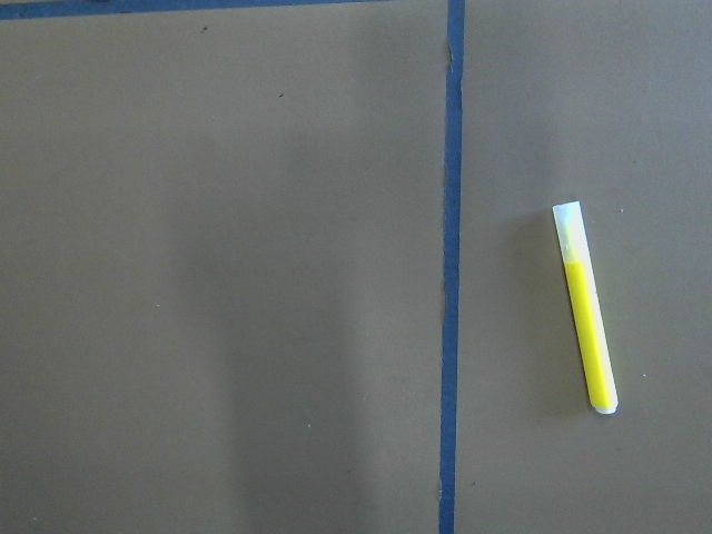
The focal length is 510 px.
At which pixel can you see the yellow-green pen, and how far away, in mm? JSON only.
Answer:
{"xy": [587, 309], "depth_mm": 317}

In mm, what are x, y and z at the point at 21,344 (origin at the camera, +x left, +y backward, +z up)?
(238, -364, -56)

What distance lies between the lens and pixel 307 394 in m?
0.346

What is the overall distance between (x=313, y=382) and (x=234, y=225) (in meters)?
0.117

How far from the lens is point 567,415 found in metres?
0.330

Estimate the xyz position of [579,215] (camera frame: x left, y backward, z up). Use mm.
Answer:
(-135, -314, 31)

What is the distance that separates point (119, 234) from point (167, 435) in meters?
0.143

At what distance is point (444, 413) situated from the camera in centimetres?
33.8

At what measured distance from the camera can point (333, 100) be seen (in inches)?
12.84

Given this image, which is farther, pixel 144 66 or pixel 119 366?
pixel 119 366

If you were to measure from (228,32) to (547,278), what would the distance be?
0.839 ft

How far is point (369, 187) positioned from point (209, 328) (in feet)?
0.472

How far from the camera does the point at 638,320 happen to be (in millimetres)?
320

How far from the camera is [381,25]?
0.319 metres

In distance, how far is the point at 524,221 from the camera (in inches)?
12.65

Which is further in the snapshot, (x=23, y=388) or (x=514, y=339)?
(x=23, y=388)

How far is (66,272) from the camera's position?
0.355m

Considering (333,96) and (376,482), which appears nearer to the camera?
(333,96)
